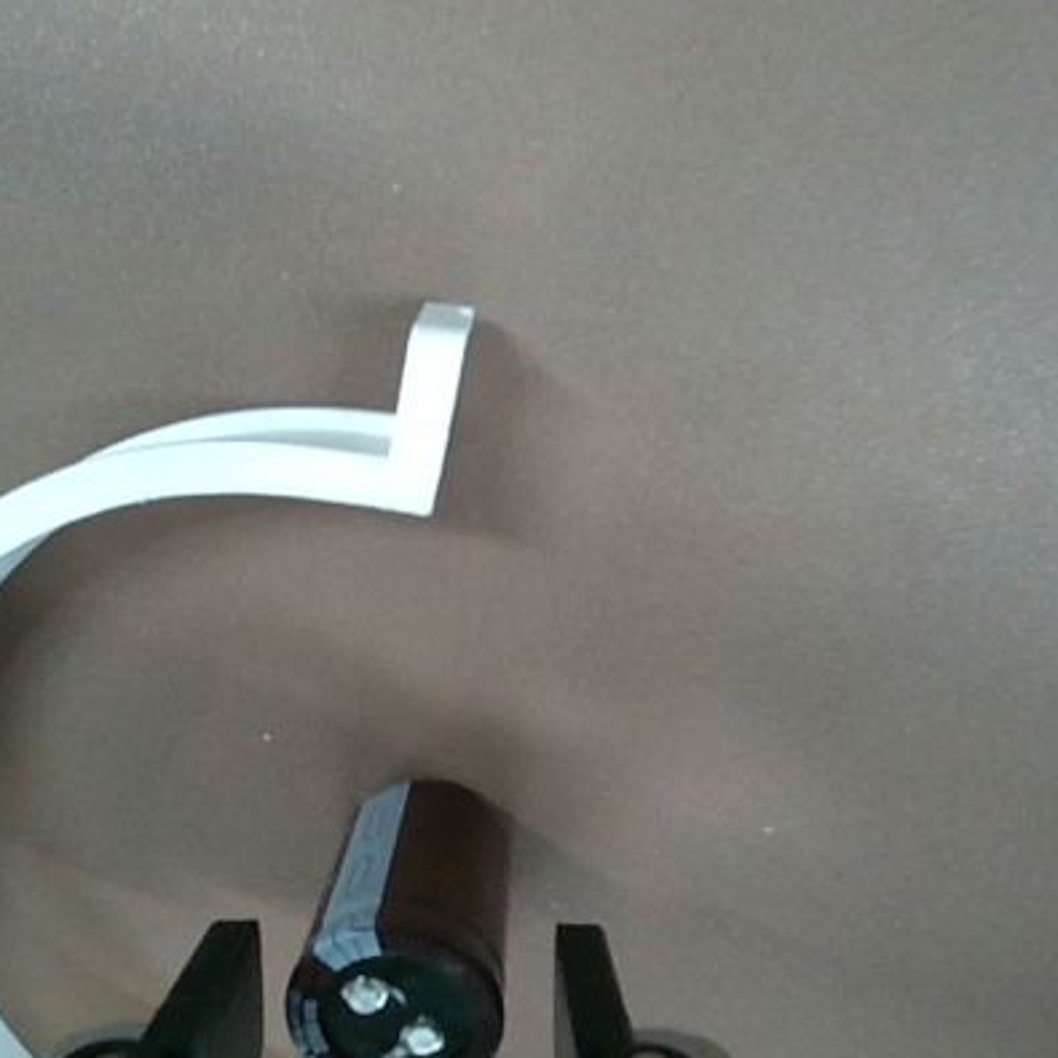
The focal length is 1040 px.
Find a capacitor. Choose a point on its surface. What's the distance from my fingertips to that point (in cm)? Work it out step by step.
Where the fingertips would meet: at (403, 1017), depth: about 16.4 cm
Capacitor: at (397, 976), depth: about 13.0 cm
Forward = object depth - fingertip depth = 13.0 - 16.4 = -3.4 cm
Right of the fingertips: about 0.1 cm
Down from the fingertips: about -1.8 cm
Distance = sqrt(forward^2 + right^2 + down^2) = sqrt((-3.4)^2 + 0.1^2 + (-1.8)^2) = 3.8 cm
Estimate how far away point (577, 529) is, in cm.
16.0
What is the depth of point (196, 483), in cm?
13.8
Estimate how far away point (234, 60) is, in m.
0.145
